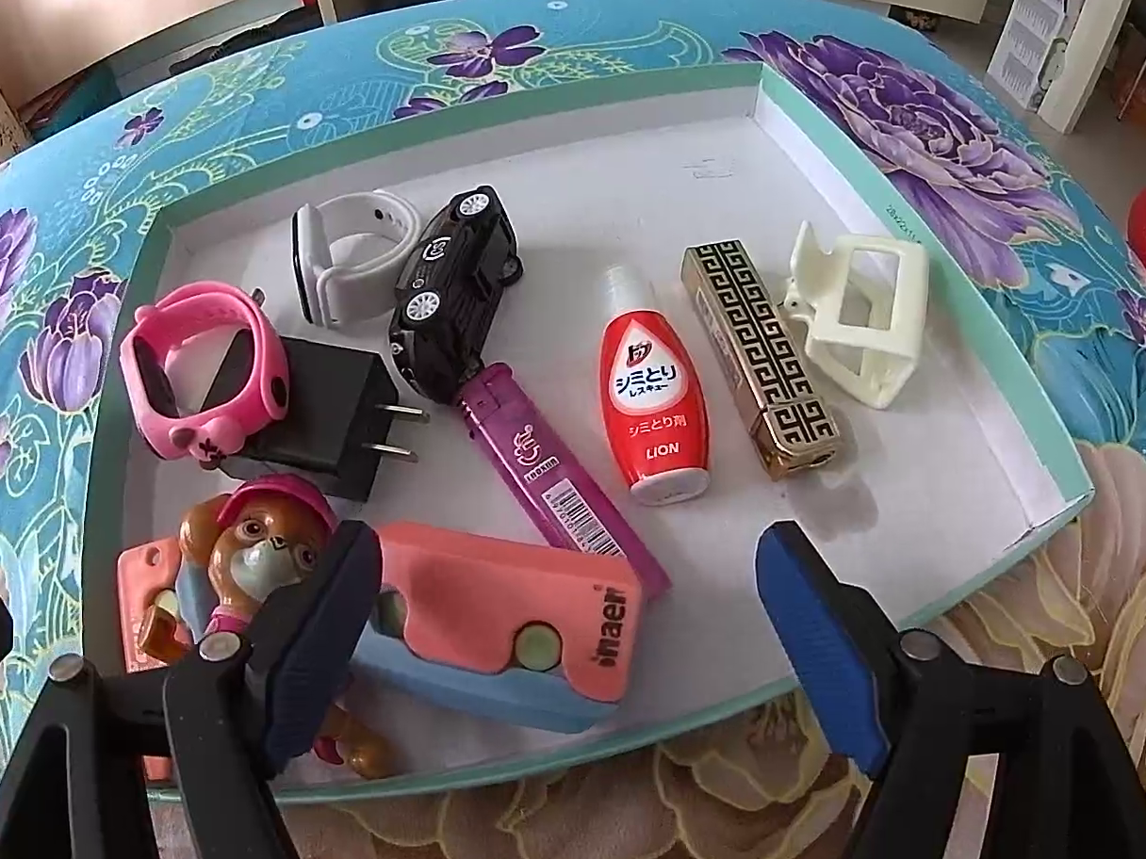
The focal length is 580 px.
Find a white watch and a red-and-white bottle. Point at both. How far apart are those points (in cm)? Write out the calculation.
White watch: at (339, 296), depth ≈ 17.4 cm
Red-and-white bottle: at (648, 380), depth ≈ 15.4 cm
Offset in the image plane ≈ 9.8 cm
Depth offset = 17.4 - 15.4 = 2.0 cm
Distance = √(offset in the image plane² + depth offset²) = √(9.8² + 2.0²) = 10.0 cm
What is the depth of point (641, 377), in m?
0.155
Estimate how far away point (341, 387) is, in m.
0.152
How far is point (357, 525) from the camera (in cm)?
10.3
